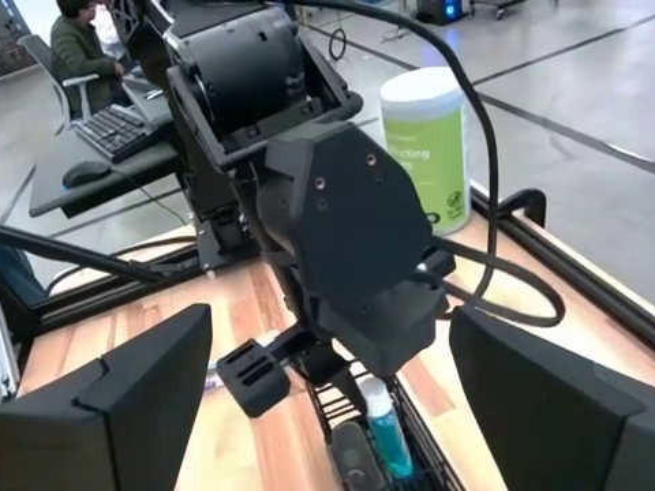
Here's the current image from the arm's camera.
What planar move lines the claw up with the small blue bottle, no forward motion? 6.2 cm to the right and 18.8 cm down in the end effector's frame.
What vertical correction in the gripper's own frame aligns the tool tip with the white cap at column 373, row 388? The up/down offset of the white cap at column 373, row 388 from the tool axis, in gripper coordinates, is 16.2 cm down.
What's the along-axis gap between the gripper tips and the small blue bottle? Approximately 17.1 cm.
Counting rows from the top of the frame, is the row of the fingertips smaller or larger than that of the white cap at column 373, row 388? The row number is smaller for the fingertips.
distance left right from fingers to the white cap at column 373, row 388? Estimate: 5.2 cm to the right.
